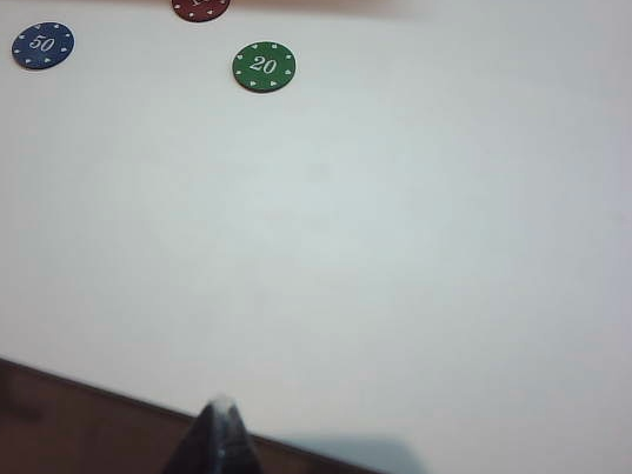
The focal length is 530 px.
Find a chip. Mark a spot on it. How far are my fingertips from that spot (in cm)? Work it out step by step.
Where the fingertips would meet: at (220, 407), depth ≈ 9.6 cm
Chip: at (42, 45), depth ≈ 34.2 cm
Ahead = object depth − fingertip depth = 34.2 − 9.6 = 24.6 cm
Right of the fingertips ≈ -13.6 cm
Down from the fingertips ≈ -13.5 cm
Straight-line distance = √(ahead² + right² + down²) = √(24.6² + (-13.6)² + (-13.5)²) = 31.2 cm
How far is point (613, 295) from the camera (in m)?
0.25
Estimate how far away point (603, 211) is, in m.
0.27
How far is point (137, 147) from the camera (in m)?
0.30
